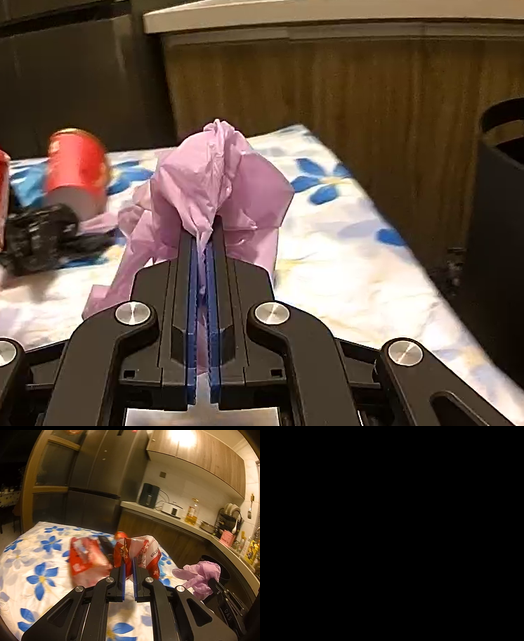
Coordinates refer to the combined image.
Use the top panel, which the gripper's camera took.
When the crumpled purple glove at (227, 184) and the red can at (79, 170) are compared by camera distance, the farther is the red can.
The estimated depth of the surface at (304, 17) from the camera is 0.809 metres.
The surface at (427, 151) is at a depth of 0.895 metres.
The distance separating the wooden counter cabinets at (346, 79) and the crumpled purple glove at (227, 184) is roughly 0.808 metres.
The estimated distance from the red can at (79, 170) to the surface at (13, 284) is 0.126 metres.
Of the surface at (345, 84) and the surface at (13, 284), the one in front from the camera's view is the surface at (13, 284).
